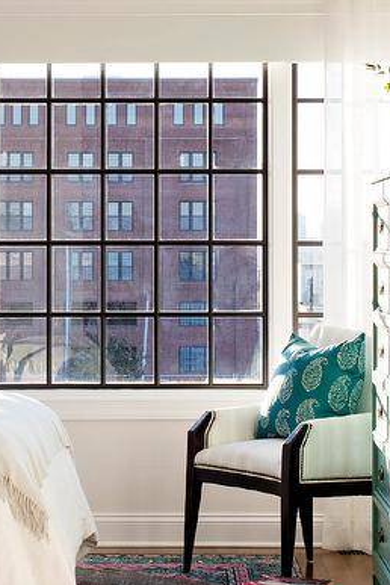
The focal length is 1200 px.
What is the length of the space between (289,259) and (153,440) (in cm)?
106

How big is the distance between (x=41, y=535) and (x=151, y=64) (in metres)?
2.73

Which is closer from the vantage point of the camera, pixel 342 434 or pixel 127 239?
pixel 342 434

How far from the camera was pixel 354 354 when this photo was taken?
16.3ft

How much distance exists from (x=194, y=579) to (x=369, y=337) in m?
1.26

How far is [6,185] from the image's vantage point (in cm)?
572

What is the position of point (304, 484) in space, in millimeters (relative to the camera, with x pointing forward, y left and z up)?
(4731, -426, -745)

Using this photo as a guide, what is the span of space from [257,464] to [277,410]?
1.23ft

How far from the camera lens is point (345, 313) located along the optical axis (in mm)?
5500

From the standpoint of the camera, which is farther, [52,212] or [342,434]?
[52,212]

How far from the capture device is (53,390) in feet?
18.8

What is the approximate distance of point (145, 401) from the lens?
5.65 meters

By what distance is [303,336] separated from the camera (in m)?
5.74

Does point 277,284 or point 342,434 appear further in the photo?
point 277,284

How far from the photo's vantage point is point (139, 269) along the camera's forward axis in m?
5.74

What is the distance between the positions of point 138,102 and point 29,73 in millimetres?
539

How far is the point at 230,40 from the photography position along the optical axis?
5.54 metres

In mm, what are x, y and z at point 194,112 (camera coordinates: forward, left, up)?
(5716, 3, 862)

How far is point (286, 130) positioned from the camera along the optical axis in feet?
18.6

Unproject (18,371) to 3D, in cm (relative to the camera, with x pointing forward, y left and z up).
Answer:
(576, 84, -37)

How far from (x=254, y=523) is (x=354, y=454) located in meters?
1.03
